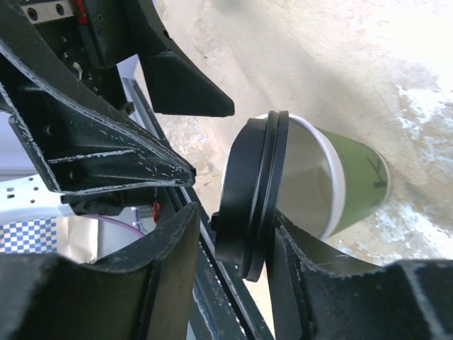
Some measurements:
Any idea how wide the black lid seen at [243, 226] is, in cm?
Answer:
About 2.2 centimetres.
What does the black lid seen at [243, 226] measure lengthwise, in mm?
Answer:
About 67 millimetres.
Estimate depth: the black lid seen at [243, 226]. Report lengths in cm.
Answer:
About 11.5 centimetres.
